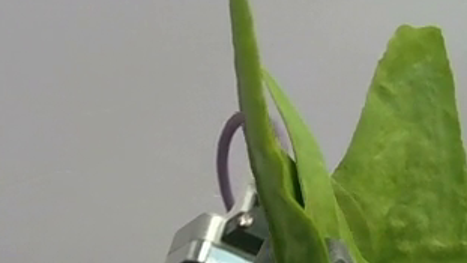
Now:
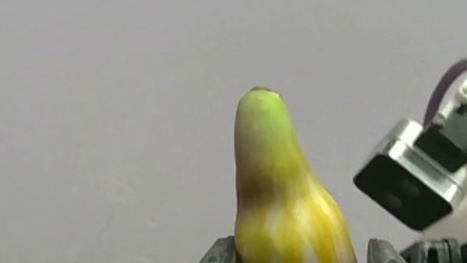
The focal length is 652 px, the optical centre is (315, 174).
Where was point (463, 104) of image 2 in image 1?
moved
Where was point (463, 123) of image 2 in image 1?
moved
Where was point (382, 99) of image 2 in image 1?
[192, 102]
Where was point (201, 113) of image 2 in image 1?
out of view
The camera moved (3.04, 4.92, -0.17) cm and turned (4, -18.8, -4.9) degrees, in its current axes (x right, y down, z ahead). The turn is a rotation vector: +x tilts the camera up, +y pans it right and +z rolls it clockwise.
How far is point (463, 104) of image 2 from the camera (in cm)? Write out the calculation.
Same point in image 1: it moved, so can't triangulate
Estimated depth ~ 27.2 cm
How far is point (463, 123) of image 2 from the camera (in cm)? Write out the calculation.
Same point in image 1: it moved, so can't triangulate
Estimated depth ~ 27.0 cm
